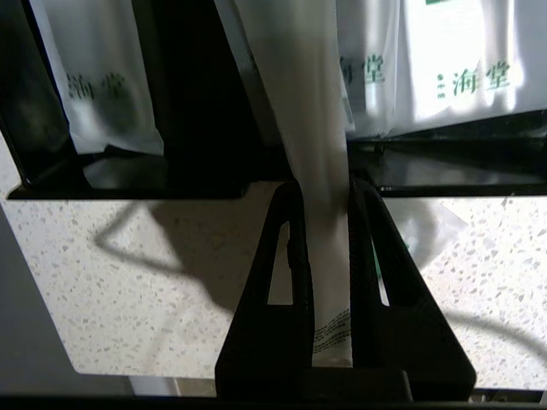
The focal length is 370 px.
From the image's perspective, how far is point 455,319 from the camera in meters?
0.208

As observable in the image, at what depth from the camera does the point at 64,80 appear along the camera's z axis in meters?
0.146

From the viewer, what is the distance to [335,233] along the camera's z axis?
0.131 metres

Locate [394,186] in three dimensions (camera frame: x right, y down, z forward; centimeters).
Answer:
(4.1, -0.6, 12.5)

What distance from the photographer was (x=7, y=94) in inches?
5.20

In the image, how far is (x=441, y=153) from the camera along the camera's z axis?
0.143 metres

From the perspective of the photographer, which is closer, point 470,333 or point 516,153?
point 516,153

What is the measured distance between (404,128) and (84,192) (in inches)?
4.65

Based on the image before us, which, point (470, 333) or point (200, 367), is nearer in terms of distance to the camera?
point (470, 333)

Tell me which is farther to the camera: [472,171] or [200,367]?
[200,367]

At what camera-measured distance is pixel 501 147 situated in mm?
142

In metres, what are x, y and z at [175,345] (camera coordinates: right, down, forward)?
(-0.063, 0.091, 0.243)

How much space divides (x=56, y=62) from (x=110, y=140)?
0.033 meters

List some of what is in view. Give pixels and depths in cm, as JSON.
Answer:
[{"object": "long thin packet", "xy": [317, 143], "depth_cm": 11.9}]

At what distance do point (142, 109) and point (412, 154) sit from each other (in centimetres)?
10.7

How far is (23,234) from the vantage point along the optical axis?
0.702 feet

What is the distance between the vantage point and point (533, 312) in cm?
20.0

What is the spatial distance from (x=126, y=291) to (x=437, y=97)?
196 millimetres
